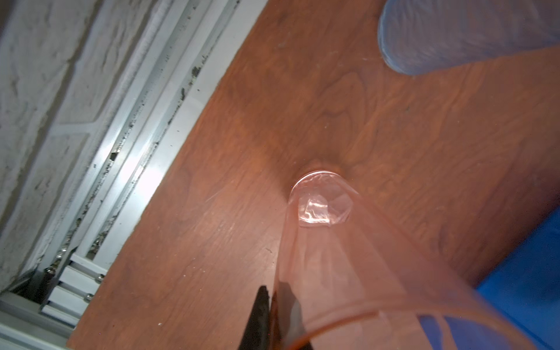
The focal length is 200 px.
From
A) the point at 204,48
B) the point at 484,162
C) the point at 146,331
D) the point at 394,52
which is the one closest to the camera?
the point at 394,52

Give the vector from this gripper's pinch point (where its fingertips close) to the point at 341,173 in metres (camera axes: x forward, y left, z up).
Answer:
(0.098, -0.066, 0.059)

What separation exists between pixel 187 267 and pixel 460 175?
29.8 cm

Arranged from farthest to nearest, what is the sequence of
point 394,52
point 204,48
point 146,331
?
1. point 146,331
2. point 204,48
3. point 394,52

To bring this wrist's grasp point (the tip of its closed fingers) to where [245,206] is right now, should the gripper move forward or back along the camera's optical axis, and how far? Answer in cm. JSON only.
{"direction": "forward", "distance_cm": 10.0}

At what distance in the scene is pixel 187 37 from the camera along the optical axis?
7.10 inches

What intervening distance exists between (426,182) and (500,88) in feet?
0.326

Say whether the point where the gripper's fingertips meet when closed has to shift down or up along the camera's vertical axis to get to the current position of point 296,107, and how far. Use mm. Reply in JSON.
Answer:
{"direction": "up", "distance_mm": 113}

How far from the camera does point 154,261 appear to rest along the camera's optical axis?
20.2 centimetres

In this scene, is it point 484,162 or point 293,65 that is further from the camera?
point 484,162

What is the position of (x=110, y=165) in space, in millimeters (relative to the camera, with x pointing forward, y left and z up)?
(214, 180, 17)

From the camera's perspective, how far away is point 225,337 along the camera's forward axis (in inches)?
9.21

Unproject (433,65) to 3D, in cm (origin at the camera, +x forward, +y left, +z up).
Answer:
(13.6, -11.0, 7.6)

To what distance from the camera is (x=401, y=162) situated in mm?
194

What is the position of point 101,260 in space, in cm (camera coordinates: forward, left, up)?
(21.7, 19.3, -8.0)

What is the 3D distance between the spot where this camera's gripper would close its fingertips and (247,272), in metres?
0.129

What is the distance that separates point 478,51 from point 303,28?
0.371 ft

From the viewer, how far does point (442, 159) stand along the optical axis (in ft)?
0.645

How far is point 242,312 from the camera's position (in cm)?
22.7

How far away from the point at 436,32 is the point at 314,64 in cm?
8.1

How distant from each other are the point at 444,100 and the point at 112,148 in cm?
33.5

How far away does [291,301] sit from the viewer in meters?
0.081

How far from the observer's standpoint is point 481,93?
183 millimetres

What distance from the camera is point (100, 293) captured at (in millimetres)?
206

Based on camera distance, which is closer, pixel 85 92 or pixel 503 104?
pixel 85 92

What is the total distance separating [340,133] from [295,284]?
12.7cm

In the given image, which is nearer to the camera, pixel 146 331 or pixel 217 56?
pixel 217 56
